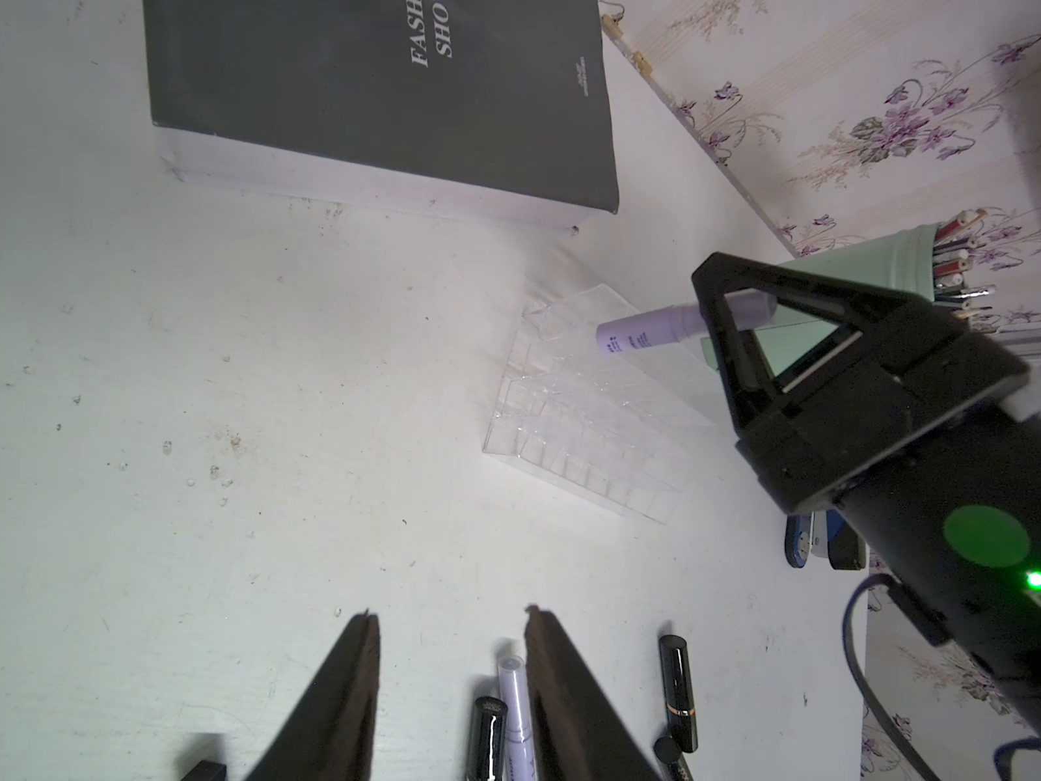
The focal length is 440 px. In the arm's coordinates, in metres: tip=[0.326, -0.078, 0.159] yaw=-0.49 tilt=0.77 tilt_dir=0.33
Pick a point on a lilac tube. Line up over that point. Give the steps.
Lilac tube: pixel (661, 327)
Spot straight below the gripper: (291, 511)
Error right in the image ≈ 0.157 m
Error up in the image ≈ 0.086 m
Image right, in the arm's axes = (cos(yaw), sin(yaw)) = (cos(-0.49), sin(-0.49)) = (0.882, -0.471)
Image up, in the arm's axes = (-sin(yaw), cos(yaw)) = (0.471, 0.882)
Move = error right * image right + error up * image up = 0.157 * (0.882, -0.471) + 0.086 * (0.471, 0.882) = (0.179, 0.002) m
Target = tip + move = (0.326, -0.078) + (0.179, 0.002) = (0.505, -0.076) m
Distance to move = sqrt(0.179^2 + 0.002^2) = 0.179 m
Already lined up (within 0.02 m)? 0.179 >= 0.02, so no
